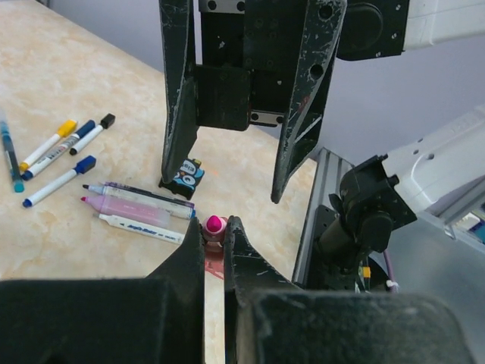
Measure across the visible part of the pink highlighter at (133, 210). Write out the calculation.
Actual size ≈ 10.2 cm
Opposite edges: (81, 199), (169, 219)
Size in pixels = sqrt((169 - 81)^2 + (219 - 199)^2) = 90 px
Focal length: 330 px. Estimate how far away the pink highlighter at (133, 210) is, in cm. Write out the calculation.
Distance from the camera = focal length * actual size / size in pixels = 330 * 10.2 / 90 = 37.4 cm
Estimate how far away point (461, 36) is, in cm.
26.2
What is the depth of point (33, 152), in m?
0.39
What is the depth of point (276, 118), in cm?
25.6
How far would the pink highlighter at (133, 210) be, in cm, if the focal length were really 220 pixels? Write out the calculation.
Distance from the camera = focal length * actual size / size in pixels = 220 * 10.2 / 90 = 24.9 cm
